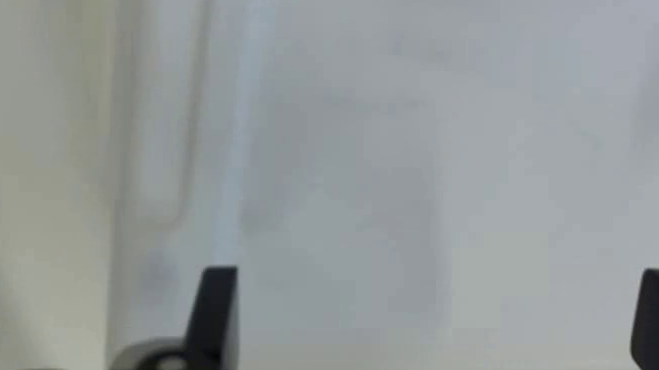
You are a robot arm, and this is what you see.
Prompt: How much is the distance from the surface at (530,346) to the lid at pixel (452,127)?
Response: Straight line: 119 millimeters.

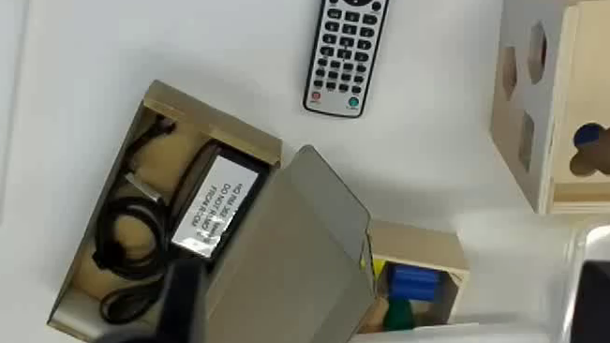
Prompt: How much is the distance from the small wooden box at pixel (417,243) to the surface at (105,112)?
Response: Straight line: 298 millimeters.

